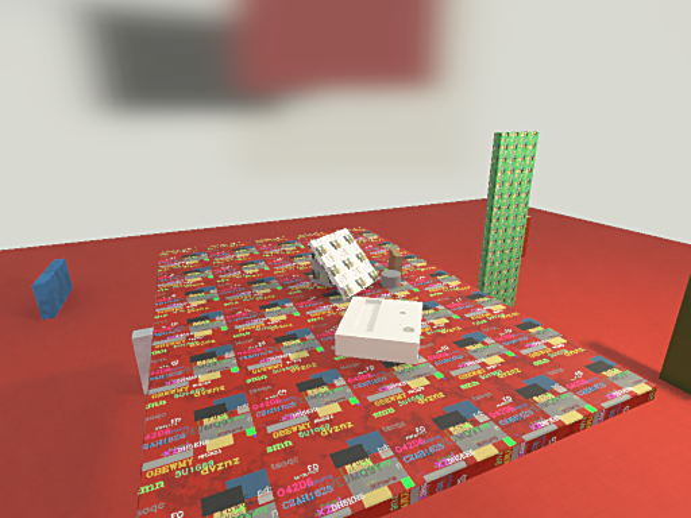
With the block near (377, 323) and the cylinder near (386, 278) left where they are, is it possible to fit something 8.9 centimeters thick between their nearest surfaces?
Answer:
yes
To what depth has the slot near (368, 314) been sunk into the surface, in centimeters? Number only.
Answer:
1.0
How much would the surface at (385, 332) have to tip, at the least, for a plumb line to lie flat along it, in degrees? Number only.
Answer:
89
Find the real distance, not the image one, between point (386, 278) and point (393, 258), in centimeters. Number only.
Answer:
11.8
